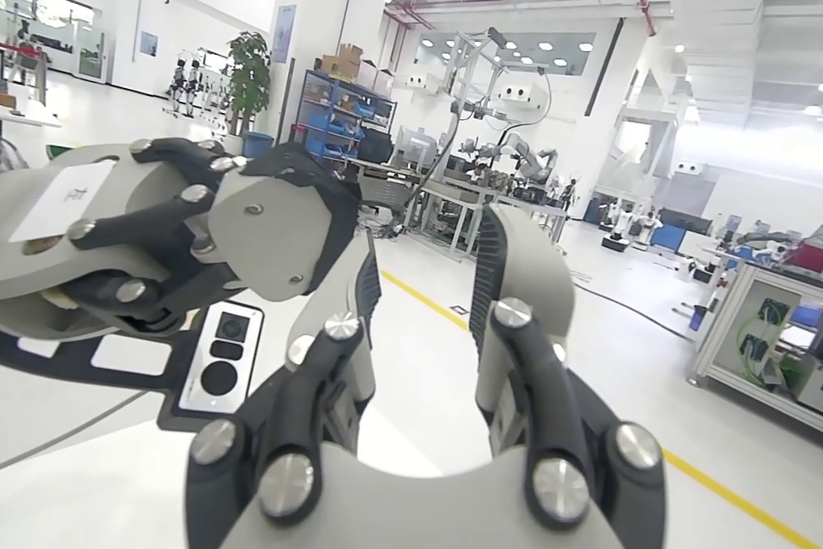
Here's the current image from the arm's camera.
farther from viewpoint the bright factory hall seen at x=586, y=100 vs the potted plant seen at x=250, y=59: the bright factory hall
the potted plant seen at x=250, y=59 width, estimated: 0.57 m
the bright factory hall seen at x=586, y=100–the potted plant seen at x=250, y=59 distance: 5.45 m
